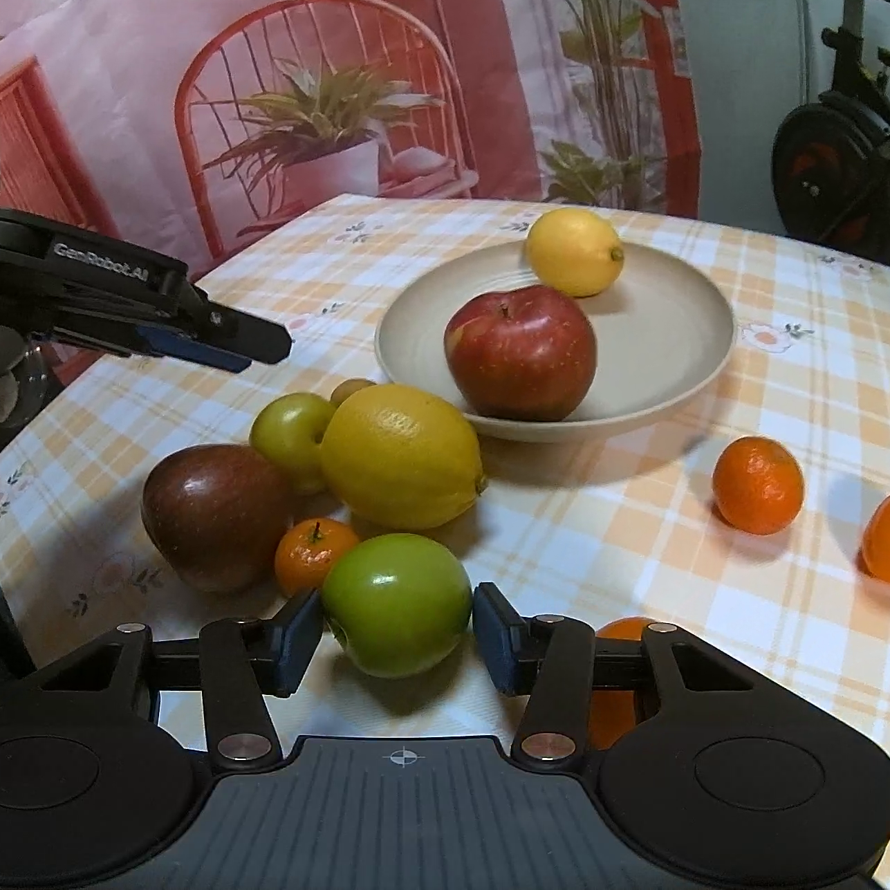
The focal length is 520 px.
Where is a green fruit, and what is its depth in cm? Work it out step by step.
Position in the image: (395, 597)
Edges: (339, 642), (460, 563)
Apparent size = √((460 - 339)² + (642 - 563)²) = 145 px
Physical size ≈ 3.9 cm
Depth = focal length × physical size / apparent size = 520 × 3.9 / 145 = 14.0 cm
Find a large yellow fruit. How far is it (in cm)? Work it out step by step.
Position in the image: (400, 451)
Edges: (328, 426), (481, 492)
Apparent size = √((481 - 328)² + (492 - 426)²) = 167 px
Physical size ≈ 6.2 cm
Depth = focal length × physical size / apparent size = 520 × 6.2 / 167 = 19.3 cm
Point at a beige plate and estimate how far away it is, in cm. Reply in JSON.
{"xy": [664, 326], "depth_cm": 25.4}
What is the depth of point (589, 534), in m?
0.19
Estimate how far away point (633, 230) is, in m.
0.36
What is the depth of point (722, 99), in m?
0.89
